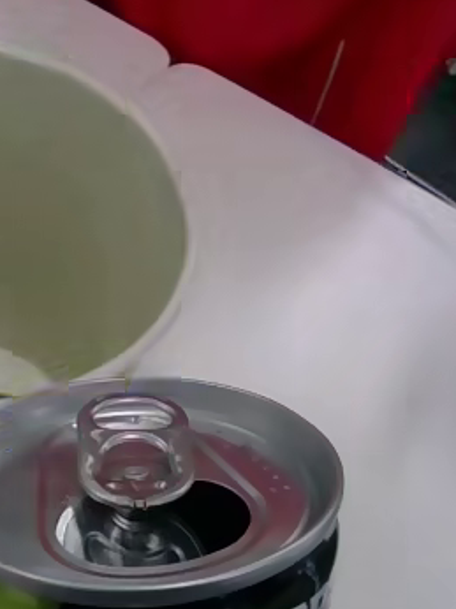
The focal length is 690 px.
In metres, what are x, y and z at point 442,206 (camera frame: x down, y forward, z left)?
(-0.096, 0.748, -0.216)

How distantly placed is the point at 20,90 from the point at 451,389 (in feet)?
1.397

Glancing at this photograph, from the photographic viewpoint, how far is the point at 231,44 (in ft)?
2.544

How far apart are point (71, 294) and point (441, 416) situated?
1.077 ft

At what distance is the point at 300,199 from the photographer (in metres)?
0.694

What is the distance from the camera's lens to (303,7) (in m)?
0.757

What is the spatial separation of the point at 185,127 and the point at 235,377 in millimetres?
287

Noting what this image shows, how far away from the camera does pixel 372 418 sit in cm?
56.0

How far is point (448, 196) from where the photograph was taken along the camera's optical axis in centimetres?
222.7

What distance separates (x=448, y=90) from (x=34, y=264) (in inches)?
94.68

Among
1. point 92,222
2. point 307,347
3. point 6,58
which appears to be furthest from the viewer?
point 307,347

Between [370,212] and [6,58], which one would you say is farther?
[370,212]

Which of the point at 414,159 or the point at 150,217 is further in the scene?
the point at 414,159

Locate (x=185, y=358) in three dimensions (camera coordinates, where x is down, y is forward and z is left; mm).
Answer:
(42, 541, 33)

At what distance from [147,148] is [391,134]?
524 millimetres

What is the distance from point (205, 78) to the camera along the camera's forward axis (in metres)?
0.766

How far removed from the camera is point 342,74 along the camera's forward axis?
2.656 feet

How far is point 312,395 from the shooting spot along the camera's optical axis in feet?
1.828

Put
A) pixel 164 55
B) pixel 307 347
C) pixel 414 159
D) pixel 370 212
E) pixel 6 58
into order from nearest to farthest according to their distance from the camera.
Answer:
pixel 6 58
pixel 307 347
pixel 370 212
pixel 164 55
pixel 414 159

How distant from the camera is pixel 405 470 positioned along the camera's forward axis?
1.769ft

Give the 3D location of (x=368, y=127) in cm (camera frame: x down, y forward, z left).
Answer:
(-18.9, 80.4, -15.0)

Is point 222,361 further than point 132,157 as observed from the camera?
Yes

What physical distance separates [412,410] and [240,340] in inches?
6.00
